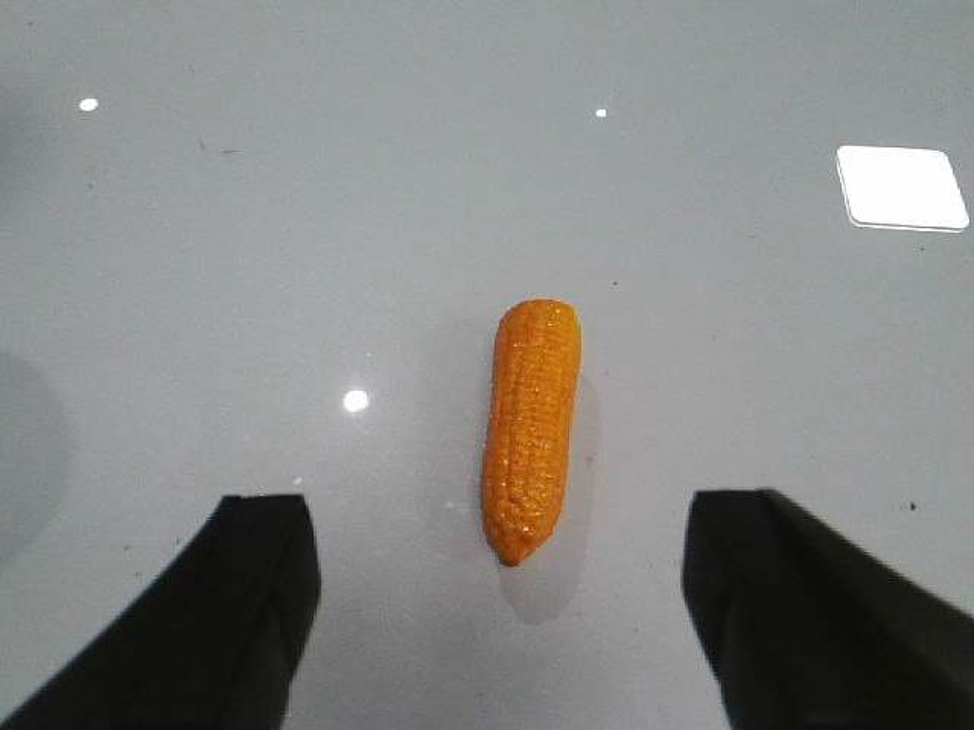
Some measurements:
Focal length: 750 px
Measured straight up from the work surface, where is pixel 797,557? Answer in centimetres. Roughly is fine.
25

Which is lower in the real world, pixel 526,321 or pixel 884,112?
pixel 884,112

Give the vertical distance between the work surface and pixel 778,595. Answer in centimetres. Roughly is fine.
25

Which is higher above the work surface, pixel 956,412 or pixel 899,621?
pixel 899,621

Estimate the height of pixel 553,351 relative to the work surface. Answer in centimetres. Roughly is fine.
4

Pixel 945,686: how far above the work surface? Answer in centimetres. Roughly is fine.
26

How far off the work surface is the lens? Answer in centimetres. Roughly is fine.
34

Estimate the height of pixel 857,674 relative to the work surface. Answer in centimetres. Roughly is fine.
25

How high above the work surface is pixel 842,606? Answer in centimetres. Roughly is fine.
25

